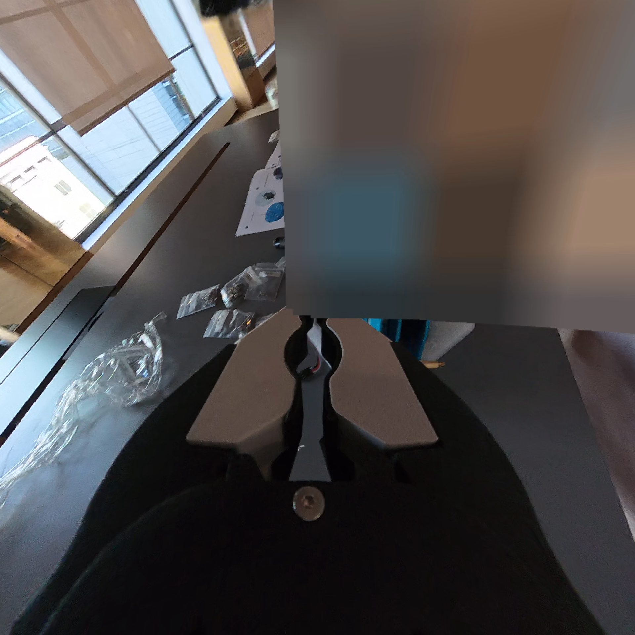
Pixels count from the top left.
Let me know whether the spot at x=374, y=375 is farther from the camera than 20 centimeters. No.
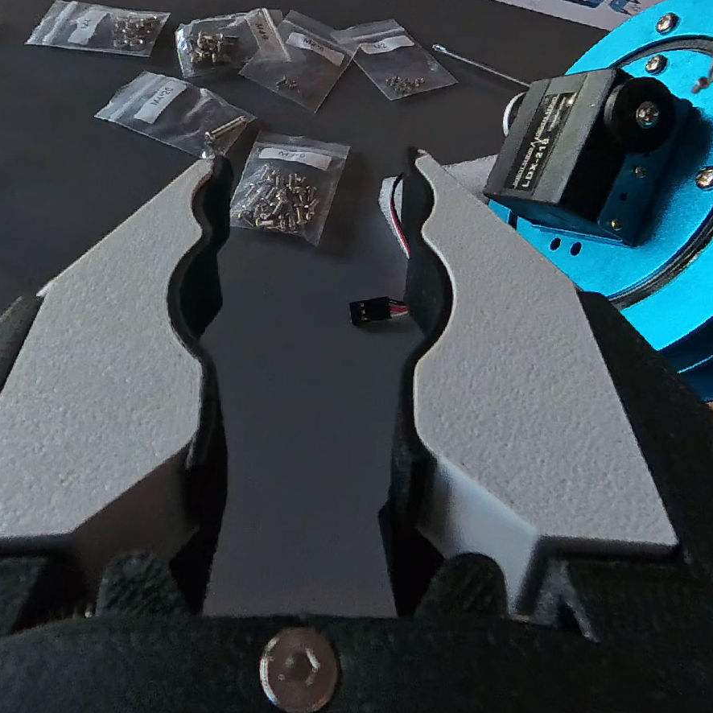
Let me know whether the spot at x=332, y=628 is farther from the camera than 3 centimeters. Yes.
